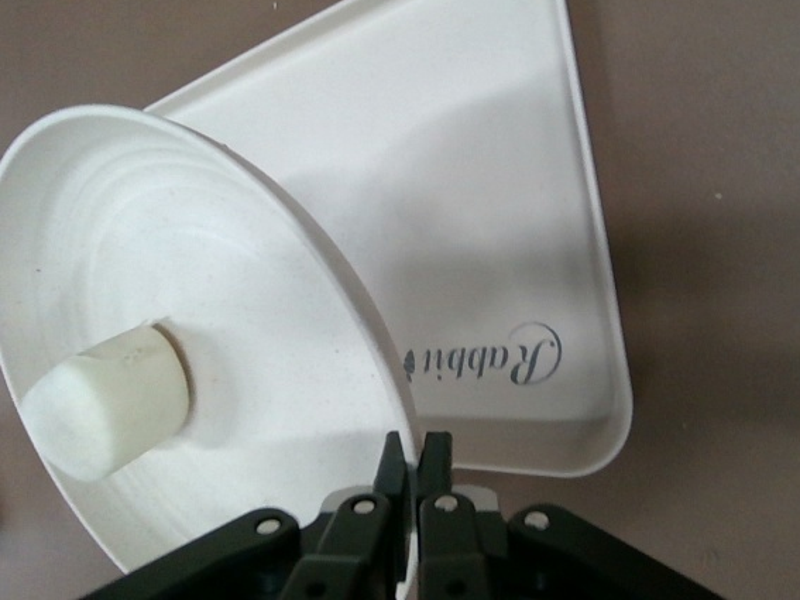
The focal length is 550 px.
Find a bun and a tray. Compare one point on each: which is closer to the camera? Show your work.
Bun: pixel (106, 398), depth ≈ 18.5 cm
Tray: pixel (466, 205), depth ≈ 24.3 cm
Compare the depths: 18.5 < 24.3
Closer to the camera: bun
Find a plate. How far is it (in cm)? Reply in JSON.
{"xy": [270, 345], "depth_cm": 19.3}
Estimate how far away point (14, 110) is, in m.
0.46
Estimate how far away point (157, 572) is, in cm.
9.6
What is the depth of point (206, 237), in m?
0.19
